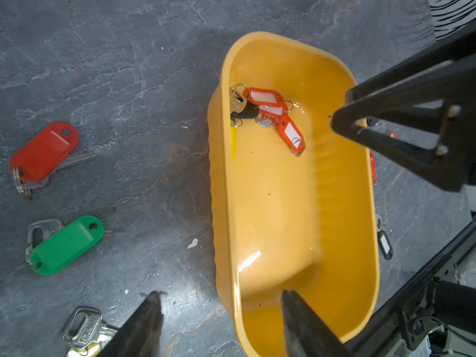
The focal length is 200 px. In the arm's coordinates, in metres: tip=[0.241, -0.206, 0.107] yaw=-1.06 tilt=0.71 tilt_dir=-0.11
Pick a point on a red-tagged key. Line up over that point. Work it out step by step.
Red-tagged key: pixel (38, 157)
Where the gripper would land: (173, 252)
Gap right in the picture ≈ -0.098 m
Gap up in the picture ≈ 0.073 m
Picture right, in the arm's axes = (cos(yaw), sin(yaw)) = (cos(-1.06), sin(-1.06)) = (0.489, -0.872)
Picture up, in the arm's axes = (-sin(yaw), cos(yaw)) = (0.872, 0.489)
Move = gap right · picture right + gap up · picture up = -0.098 · (0.489, -0.872) + 0.073 · (0.872, 0.489) = (0.016, 0.121) m
New position = tip + move = (0.241, -0.206) + (0.016, 0.121) = (0.257, -0.085) m
Length of the move = √(0.016² + 0.121²) = 0.122 m
Already lined up (within 0.02 m)? 0.122 ≥ 0.02, so no
